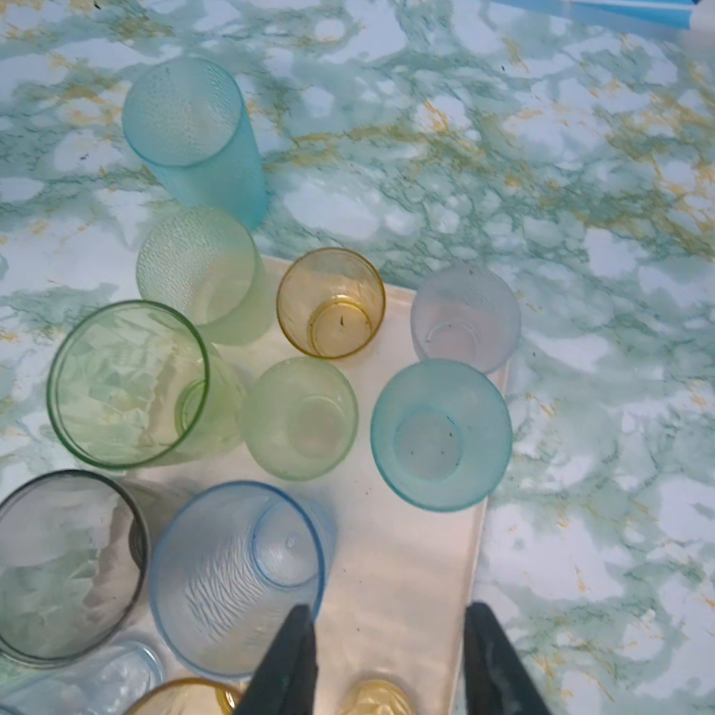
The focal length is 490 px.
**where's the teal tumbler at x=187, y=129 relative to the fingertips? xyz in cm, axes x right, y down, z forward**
(-13.1, -18.6, 23.4)

